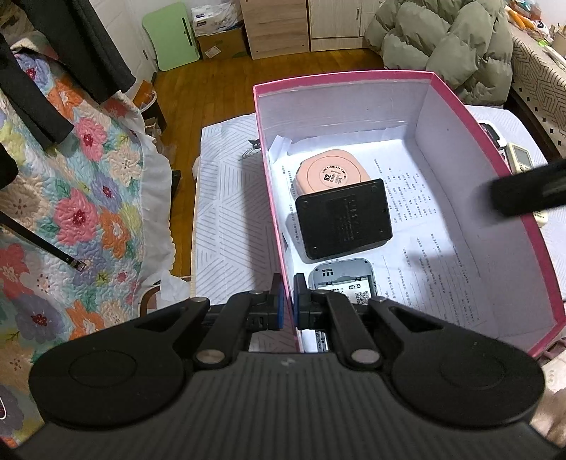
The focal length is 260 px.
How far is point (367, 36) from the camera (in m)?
1.109
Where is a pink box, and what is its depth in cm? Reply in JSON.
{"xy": [407, 106], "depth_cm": 26.9}
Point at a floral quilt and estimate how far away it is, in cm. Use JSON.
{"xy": [75, 194], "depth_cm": 53.6}
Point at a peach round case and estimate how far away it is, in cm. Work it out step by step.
Position in the image: (335, 168)
Edge pixels: (295, 177), (359, 163)
Apparent size = √((359 - 295)² + (177 - 163)²) = 66 px
Actual size ≈ 7.1 cm
Distance = focal length · actual size / apparent size = 260 · 7.1 / 66 = 28.0 cm
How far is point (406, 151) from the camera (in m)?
0.309
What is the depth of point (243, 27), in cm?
156.7
